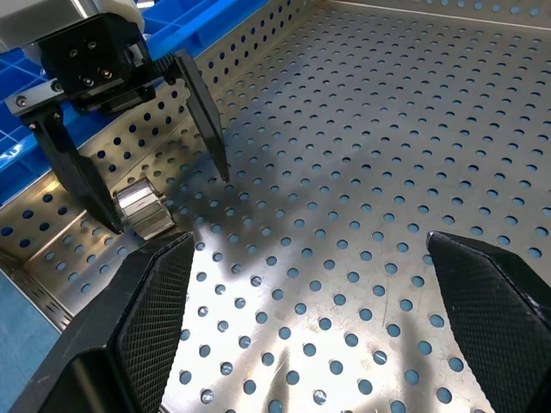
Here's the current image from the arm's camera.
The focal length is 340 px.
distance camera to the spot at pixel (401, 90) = 0.28 metres.
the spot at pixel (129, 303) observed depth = 0.06 metres.
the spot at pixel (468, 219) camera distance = 0.20 metres.
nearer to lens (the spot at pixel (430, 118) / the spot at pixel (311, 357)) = The spot at pixel (311, 357).
